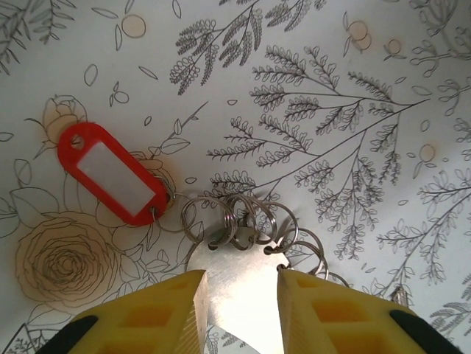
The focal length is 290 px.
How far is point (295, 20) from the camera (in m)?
0.126
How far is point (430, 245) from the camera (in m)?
0.149
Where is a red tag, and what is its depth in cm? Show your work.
Position in the image: (114, 173)
Edge pixels: (64, 130), (159, 217)
Apparent size = sqrt((159 - 64)^2 + (217 - 130)^2) = 129 px
Physical size: about 5.0 cm
Distance = focal length * physical size / apparent size = 290 * 5.0 / 129 = 11.2 cm
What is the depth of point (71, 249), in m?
0.115
